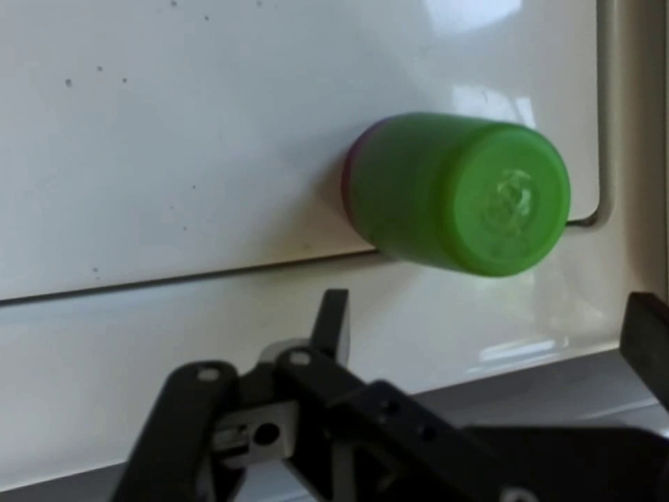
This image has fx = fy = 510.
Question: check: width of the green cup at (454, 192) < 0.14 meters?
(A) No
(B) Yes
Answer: (B)

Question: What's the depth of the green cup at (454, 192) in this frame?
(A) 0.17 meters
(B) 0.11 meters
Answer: (A)

